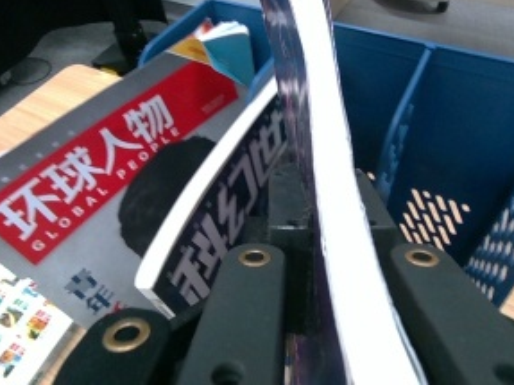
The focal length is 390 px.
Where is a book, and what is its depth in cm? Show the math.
Location: (47, 206)
Endpoints: (26, 276), (194, 60)
Apparent span = sqrt((194 - 26)**2 + (276 - 60)**2) = 274 px
Real span ~ 17.5 cm
Depth = focal length * real span / apparent span = 390 * 17.5 / 274 = 24.9 cm
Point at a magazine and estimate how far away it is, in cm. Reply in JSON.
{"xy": [335, 201], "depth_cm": 7.0}
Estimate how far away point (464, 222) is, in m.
0.34
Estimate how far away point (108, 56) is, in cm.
176.6
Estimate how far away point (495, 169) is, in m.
0.28
